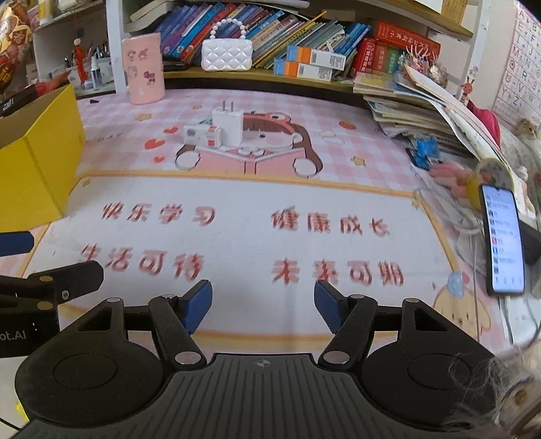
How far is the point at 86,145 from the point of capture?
35.7 centimetres

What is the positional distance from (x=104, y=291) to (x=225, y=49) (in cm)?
57.2

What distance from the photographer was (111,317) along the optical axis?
0.07 metres

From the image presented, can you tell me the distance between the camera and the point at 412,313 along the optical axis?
0.234 feet

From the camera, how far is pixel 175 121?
0.41m

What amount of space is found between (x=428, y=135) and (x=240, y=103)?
0.40 m

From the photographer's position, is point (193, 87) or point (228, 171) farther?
point (193, 87)

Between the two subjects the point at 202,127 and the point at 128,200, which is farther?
the point at 202,127

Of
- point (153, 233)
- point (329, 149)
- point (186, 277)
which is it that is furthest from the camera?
point (329, 149)

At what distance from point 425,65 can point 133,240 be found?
2.499ft

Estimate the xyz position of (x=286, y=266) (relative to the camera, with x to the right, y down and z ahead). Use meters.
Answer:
(0.023, 0.038, 0.229)

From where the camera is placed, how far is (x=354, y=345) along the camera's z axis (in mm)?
61

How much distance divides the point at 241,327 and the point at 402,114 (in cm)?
46.1

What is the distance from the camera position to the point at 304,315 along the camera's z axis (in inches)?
7.78

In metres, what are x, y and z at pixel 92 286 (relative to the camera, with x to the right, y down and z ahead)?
(-0.096, 0.035, 0.118)

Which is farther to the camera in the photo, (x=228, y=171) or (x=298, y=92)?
(x=298, y=92)

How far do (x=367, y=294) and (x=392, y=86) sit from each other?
16.88 inches

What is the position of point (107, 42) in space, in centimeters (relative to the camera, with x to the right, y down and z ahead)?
(-54.7, -64.7, 59.1)

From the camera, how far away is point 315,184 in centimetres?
31.5

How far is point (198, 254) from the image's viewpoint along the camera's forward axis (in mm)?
230

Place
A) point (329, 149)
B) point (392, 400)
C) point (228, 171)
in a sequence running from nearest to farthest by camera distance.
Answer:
1. point (392, 400)
2. point (228, 171)
3. point (329, 149)

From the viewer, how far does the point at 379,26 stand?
468mm

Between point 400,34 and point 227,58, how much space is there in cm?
48.4
